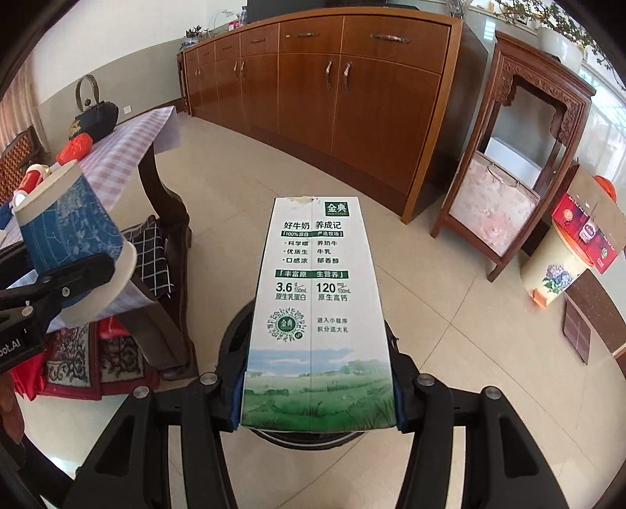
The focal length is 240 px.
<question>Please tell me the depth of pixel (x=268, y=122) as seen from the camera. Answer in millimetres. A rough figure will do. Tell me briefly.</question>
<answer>Somewhere near 1105 millimeters.</answer>
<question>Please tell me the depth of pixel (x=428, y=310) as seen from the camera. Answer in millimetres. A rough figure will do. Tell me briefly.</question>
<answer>Somewhere near 623 millimeters.</answer>
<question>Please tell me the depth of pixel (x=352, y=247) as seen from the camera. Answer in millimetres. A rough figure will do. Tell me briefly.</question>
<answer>Somewhere near 114 millimeters.</answer>
